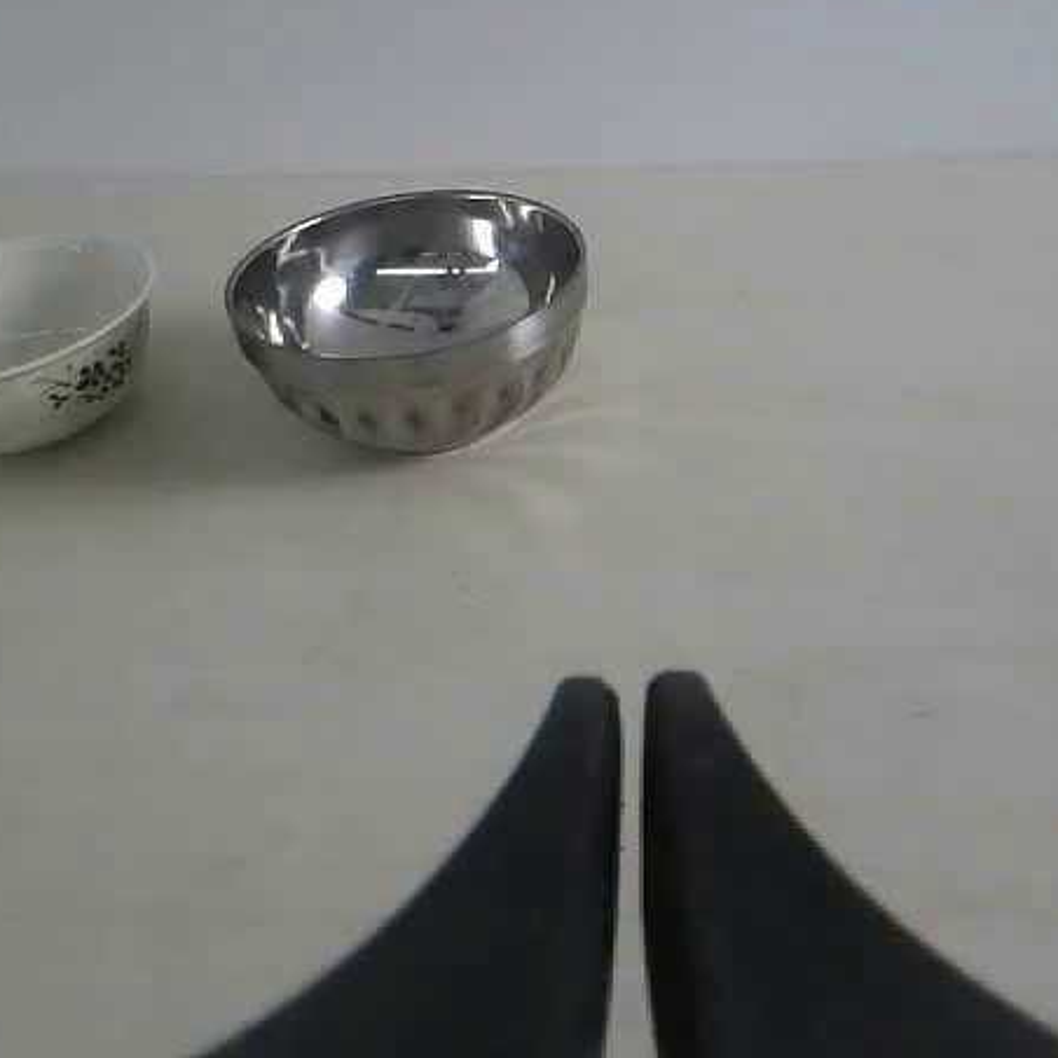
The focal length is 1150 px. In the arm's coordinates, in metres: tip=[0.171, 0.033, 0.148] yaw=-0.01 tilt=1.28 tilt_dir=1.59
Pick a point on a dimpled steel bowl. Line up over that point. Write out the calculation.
Dimpled steel bowl: at (413, 319)
Going straight down, the gripper lands: below the image
Error right in the image: about -0.100 m
Error up in the image: about 0.334 m
Image right, in the arm's axes = (cos(yaw), sin(yaw)) = (cos(-0.01), sin(-0.01)) = (1.000, -0.010)
Image up, in the arm's axes = (-sin(yaw), cos(yaw)) = (0.010, 1.000)
Move = error right * image right + error up * image up = -0.100 * (1.000, -0.010) + 0.334 * (0.010, 1.000) = (-0.097, 0.335) m
Target = tip + move = (0.171, 0.033) + (-0.097, 0.335) = (0.074, 0.368) m
Length of the move = sqrt((-0.097)^2 + 0.335^2) = 0.349 m
Lined up to begin with (within 0.02 m)? 0.349 >= 0.02, so no
